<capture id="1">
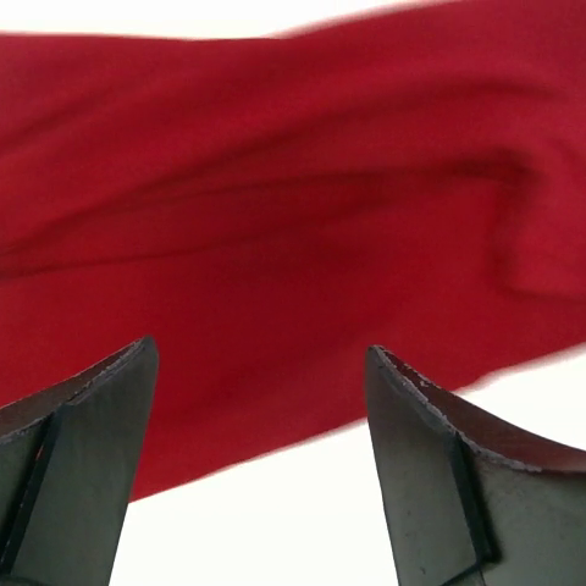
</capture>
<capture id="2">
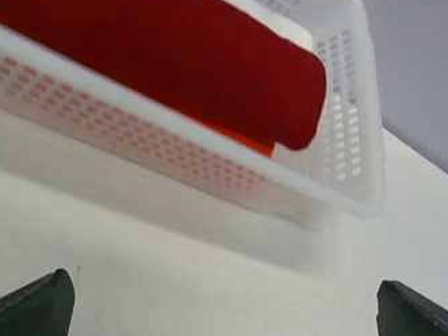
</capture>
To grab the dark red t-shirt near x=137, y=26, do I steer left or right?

left

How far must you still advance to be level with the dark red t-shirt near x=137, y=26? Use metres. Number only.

0.216

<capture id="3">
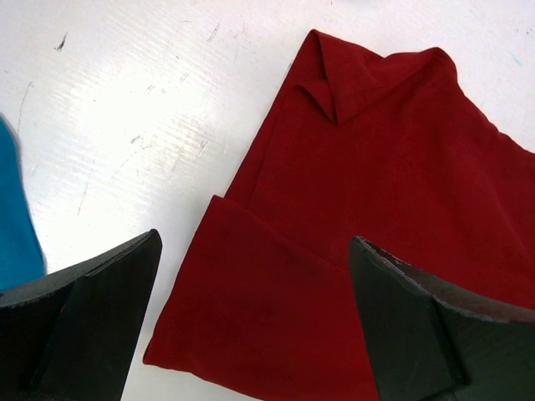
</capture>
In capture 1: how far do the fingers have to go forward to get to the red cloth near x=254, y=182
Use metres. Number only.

0.119

